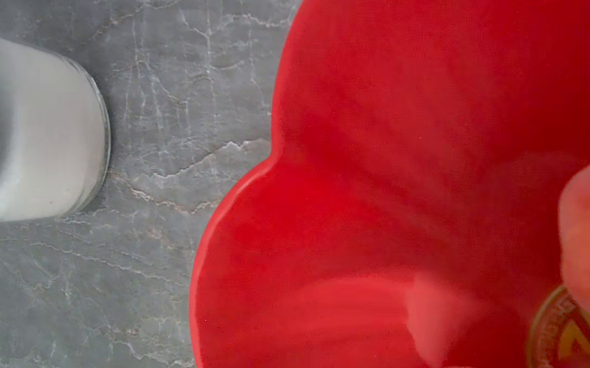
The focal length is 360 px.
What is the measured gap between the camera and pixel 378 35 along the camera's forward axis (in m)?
0.093

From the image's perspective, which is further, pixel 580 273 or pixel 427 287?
pixel 427 287

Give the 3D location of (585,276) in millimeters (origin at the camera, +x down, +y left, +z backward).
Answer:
(21, -71, -84)

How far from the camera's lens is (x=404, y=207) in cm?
11.9

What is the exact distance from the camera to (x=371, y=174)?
112mm

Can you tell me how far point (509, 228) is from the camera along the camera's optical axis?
0.377 ft

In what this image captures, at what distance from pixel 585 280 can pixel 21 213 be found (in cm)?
23.1

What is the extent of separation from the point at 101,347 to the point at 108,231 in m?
0.066

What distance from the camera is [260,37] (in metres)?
0.160

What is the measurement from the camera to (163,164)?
0.186 m

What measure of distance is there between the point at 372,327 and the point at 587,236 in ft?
0.232

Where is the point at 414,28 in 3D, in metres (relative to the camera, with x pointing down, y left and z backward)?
(-0.036, -0.030, -0.093)

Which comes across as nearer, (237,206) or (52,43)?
(237,206)

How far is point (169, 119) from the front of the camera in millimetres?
184

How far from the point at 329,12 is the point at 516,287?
0.098 metres

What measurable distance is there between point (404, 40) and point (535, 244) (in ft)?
0.242

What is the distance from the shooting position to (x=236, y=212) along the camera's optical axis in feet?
0.350

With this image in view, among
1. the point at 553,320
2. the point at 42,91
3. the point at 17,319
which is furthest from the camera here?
the point at 17,319

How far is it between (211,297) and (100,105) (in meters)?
0.134

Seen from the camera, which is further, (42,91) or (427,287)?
(42,91)

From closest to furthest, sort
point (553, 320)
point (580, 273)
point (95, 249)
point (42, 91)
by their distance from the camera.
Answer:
point (580, 273) → point (553, 320) → point (42, 91) → point (95, 249)

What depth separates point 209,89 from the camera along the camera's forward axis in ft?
0.568

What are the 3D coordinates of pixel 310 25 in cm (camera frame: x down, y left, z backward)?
(-3.6, -0.4, -9.3)
